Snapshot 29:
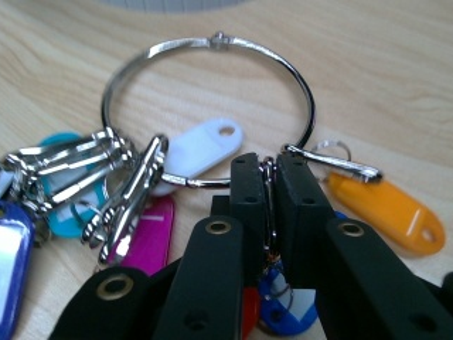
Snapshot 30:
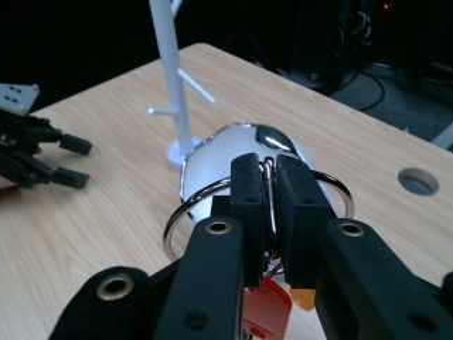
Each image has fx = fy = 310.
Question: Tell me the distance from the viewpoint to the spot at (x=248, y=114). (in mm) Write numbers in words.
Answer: Five hundred twelve millimetres.

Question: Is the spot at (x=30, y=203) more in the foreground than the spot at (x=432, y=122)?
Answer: Yes.

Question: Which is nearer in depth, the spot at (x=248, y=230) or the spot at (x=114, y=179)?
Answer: The spot at (x=248, y=230).

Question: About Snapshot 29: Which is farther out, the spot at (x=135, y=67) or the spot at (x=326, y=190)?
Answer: The spot at (x=135, y=67).

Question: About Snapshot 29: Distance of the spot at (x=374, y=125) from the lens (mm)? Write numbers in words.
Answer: One hundred thirty-seven millimetres.

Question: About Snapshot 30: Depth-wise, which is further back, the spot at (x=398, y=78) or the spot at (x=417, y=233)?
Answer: The spot at (x=398, y=78).

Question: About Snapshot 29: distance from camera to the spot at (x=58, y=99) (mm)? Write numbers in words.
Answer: One hundred forty millimetres.

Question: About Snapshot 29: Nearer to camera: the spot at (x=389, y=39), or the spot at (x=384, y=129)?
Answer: The spot at (x=384, y=129).

